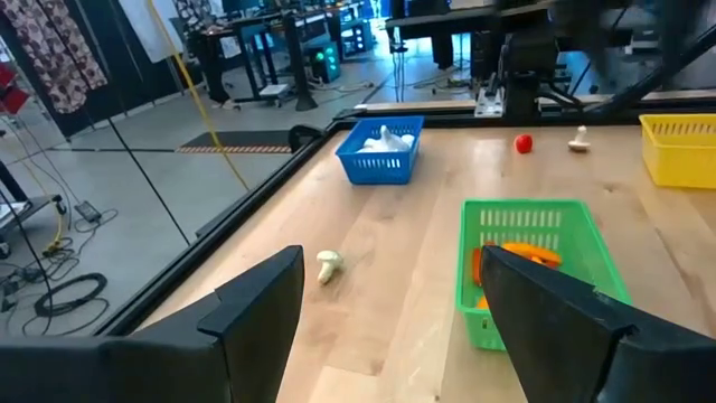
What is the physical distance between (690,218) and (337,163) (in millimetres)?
473

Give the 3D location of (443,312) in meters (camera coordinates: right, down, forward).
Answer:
(0.074, 0.096, 0.323)

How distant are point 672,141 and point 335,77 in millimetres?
4721

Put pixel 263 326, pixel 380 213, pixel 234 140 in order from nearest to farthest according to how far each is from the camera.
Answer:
pixel 263 326 < pixel 380 213 < pixel 234 140

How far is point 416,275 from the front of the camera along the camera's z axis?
1.209ft

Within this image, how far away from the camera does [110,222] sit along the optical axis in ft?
7.977

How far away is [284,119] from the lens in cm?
383.0

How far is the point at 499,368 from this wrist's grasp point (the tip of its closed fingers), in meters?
0.212

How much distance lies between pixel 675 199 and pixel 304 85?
3869 mm

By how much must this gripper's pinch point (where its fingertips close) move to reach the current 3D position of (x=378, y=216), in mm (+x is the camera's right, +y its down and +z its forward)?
(13, -4, 364)

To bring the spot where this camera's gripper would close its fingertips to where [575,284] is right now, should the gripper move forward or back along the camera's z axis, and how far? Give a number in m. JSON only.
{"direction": "back", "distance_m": 0.033}

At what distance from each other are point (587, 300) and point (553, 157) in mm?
536

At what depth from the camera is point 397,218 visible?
0.462 meters

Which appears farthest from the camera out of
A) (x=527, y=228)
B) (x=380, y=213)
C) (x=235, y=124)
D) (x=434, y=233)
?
(x=235, y=124)

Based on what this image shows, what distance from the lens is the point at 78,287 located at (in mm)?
1858

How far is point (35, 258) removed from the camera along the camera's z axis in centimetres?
215.8

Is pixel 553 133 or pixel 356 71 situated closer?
pixel 553 133

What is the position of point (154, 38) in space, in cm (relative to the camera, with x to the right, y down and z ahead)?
(-272.4, -220.1, 474.7)

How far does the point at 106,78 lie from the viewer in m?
4.216

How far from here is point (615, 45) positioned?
1.043 meters

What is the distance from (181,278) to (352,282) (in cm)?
20.0

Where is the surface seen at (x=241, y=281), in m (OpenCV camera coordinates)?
(-0.027, 0.017, 0.082)

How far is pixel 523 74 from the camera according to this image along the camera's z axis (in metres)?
0.624

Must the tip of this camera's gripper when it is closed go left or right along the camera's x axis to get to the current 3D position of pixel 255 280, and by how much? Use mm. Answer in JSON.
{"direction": "left", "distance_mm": 34}

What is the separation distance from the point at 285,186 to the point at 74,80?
444.2 centimetres

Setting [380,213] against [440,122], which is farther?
[440,122]

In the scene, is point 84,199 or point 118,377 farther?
point 84,199
